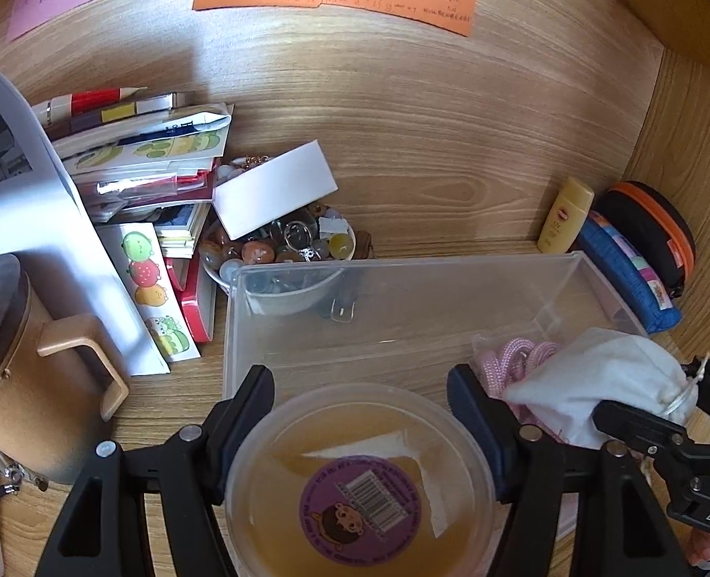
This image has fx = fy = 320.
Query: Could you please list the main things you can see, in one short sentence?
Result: There is a clear bin, a round tub, a white pouch, a brown mug, a bowl of beads, a yellow bottle, zip cases and a stack of stationery.
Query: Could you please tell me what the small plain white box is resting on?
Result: The bowl of beads
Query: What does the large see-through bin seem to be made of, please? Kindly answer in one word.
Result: Plastic
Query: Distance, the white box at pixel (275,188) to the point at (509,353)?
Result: I'd say 18.2 centimeters.
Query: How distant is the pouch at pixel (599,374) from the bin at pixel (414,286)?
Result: Somewhere around 11.9 centimeters.
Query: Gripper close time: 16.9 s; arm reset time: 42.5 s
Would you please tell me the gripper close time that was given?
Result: 16.9 s
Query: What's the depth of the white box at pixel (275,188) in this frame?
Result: Around 17.1 centimeters.
